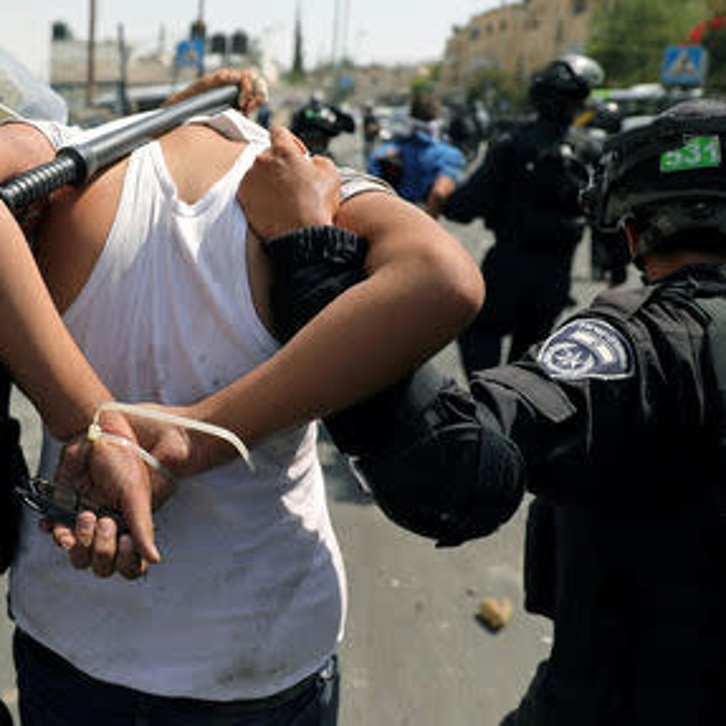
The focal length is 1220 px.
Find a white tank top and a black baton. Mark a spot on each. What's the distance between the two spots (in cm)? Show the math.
White tank top: at (216, 519), depth: about 143.0 cm
Black baton: at (104, 150), depth: about 140.2 cm
Gap across the image: about 44.5 cm
Depth gap = 143.0 - 140.2 = 2.8 cm
Distance = sqrt(gap across the image^2 + depth gap^2) = sqrt(44.5^2 + 2.8^2) = 44.6 cm
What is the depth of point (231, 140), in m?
1.503
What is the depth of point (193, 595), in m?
1.439
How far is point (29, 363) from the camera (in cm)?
131.3
